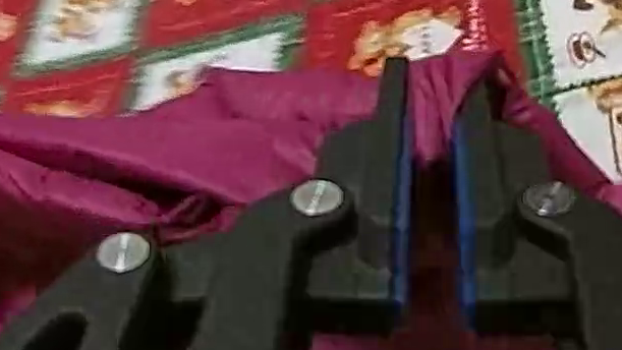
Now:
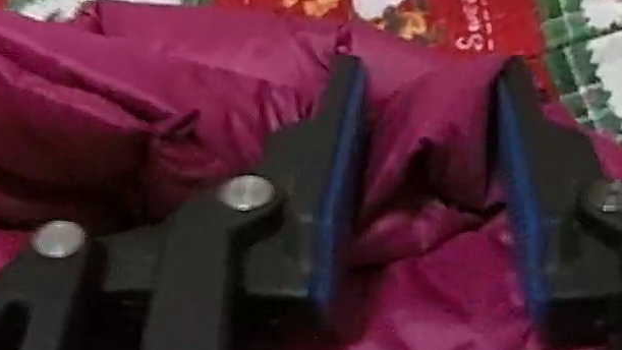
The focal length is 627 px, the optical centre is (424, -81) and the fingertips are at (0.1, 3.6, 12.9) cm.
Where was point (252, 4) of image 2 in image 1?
[328, 67]
